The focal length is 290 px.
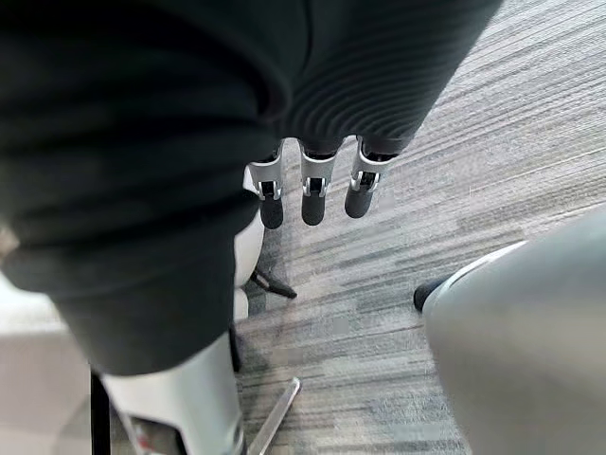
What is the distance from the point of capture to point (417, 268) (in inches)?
21.35

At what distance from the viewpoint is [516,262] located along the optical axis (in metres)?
0.136

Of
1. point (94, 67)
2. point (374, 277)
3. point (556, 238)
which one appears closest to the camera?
point (94, 67)

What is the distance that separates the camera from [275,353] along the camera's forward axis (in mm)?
645

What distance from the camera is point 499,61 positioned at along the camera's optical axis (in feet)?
1.776

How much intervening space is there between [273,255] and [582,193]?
0.583m

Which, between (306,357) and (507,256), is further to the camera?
(306,357)

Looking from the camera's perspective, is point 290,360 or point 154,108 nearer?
point 154,108

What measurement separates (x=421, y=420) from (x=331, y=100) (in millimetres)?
594

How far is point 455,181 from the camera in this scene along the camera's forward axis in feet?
1.763

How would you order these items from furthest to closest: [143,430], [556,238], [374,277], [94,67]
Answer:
[374,277] → [556,238] → [143,430] → [94,67]

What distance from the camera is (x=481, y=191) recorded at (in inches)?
20.32

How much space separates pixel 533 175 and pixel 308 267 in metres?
0.448

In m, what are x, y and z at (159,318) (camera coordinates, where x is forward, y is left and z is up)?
(0.055, 0.026, -0.015)

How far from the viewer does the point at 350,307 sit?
587mm

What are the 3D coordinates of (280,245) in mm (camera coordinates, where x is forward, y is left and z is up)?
(689, 33, -18)

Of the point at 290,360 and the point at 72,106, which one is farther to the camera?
the point at 290,360

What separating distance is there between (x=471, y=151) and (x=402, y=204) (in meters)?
0.154

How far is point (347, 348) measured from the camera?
0.575 m

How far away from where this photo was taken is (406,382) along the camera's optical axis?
51.7 cm

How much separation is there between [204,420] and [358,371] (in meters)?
0.559

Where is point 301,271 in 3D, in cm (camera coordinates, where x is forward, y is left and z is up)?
(65.2, -1.6, -7.5)

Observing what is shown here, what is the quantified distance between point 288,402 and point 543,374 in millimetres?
567
